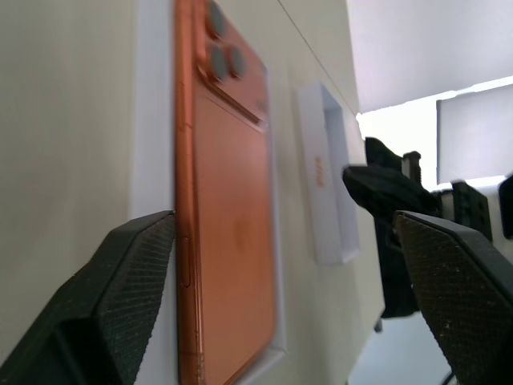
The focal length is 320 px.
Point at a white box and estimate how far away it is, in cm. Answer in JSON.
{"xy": [332, 208], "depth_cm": 31.2}
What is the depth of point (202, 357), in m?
0.107
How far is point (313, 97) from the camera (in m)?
0.328
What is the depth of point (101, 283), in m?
0.060
